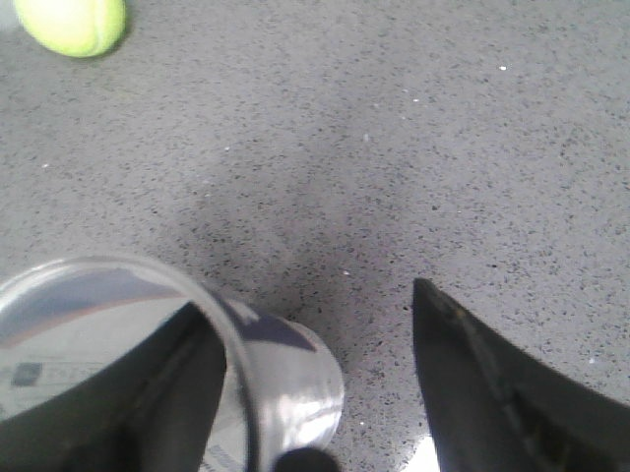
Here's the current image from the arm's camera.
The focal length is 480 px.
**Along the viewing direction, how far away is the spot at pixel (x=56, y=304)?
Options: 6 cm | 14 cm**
14 cm

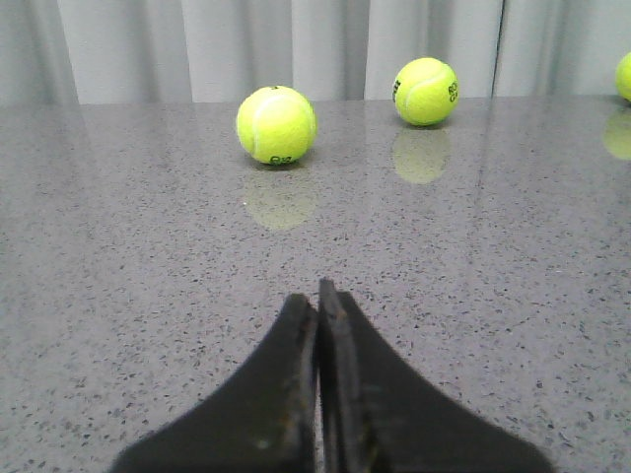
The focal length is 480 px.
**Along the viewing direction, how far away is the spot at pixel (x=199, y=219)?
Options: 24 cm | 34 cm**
34 cm

